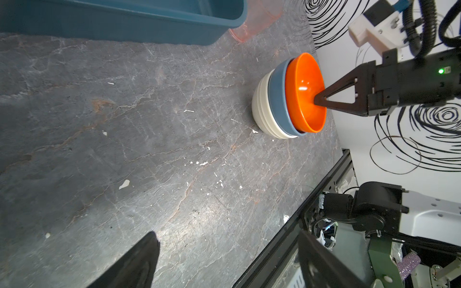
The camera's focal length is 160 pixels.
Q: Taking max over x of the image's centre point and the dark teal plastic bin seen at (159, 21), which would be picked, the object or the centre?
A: the centre
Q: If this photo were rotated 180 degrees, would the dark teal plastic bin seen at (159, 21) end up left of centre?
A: no
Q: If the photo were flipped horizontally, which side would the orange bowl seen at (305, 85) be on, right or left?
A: left
